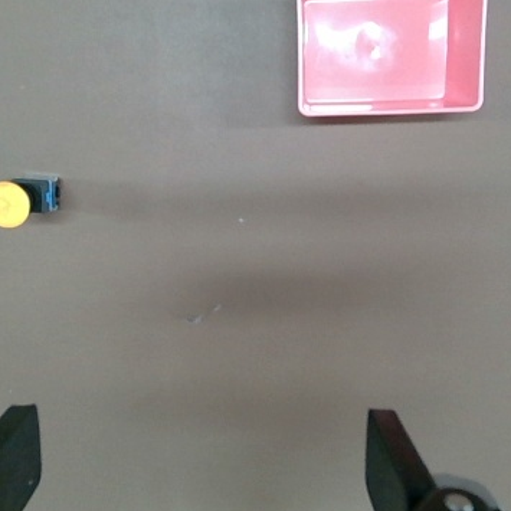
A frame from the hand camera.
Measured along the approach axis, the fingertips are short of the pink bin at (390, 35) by 35.1cm.
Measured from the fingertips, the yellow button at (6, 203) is 35.5cm away.
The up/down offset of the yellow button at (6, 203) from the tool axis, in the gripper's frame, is 4.0cm up.
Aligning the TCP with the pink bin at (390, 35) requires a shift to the right.
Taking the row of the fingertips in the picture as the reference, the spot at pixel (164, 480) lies below it.
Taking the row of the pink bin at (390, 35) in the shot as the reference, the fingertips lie below it.
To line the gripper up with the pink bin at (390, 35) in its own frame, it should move 14.3cm right and 18.5cm up.
